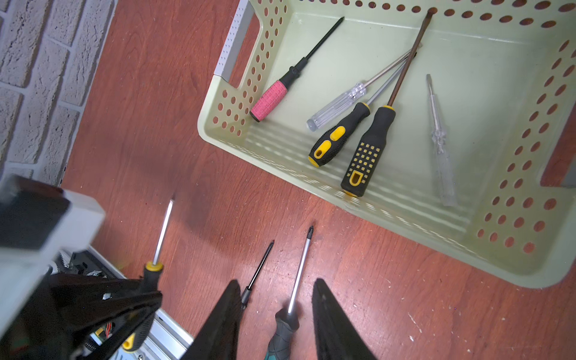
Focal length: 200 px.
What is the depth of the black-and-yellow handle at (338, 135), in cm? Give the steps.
Physical size ≈ 8.6 cm
Edges: (311, 163), (368, 106)
Apparent size = √((368 − 311)² + (163 − 106)²) = 81 px
Depth = focal length × physical size ÷ apparent size = 200 × 8.6 ÷ 81 = 21.2 cm
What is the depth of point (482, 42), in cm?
20.4
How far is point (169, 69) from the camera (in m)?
0.35
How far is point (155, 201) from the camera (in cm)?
33.9
